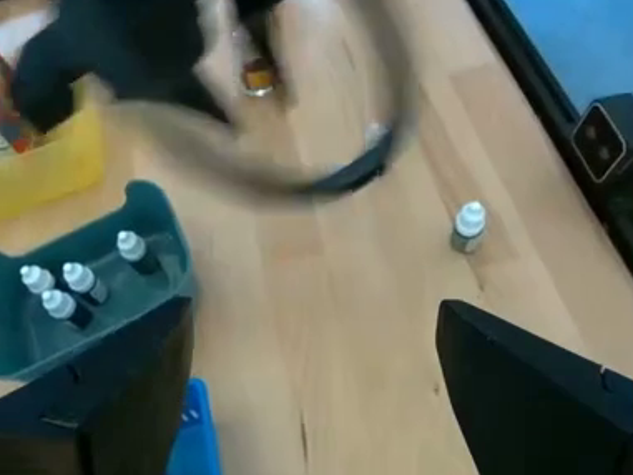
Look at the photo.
the spot at pixel (137, 132) range from camera	18.8 in.
distance the spot at pixel (359, 394) to the spot at pixel (545, 39)	60.3 in.
closer to camera (the spot at pixel (545, 39) vs the spot at pixel (590, 283))	The spot at pixel (590, 283).
farther item, the spot at pixel (132, 233) vs the spot at pixel (389, 34)	The spot at pixel (389, 34).
spatial distance the spot at pixel (95, 243) to the spot at pixel (137, 132)	5.1 in.
distance from the spot at pixel (590, 283) to the spot at pixel (389, 34)	11.0 in.
